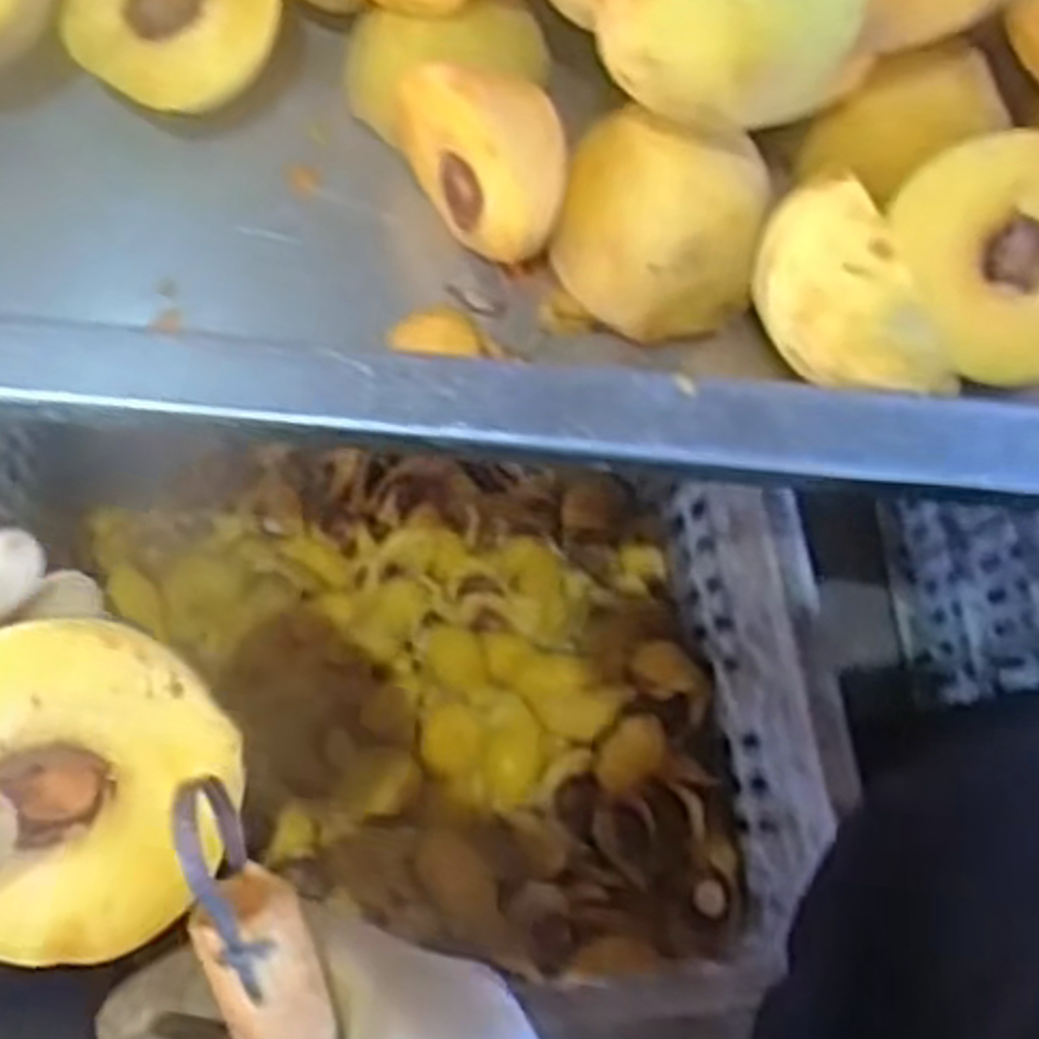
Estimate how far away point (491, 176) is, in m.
0.386
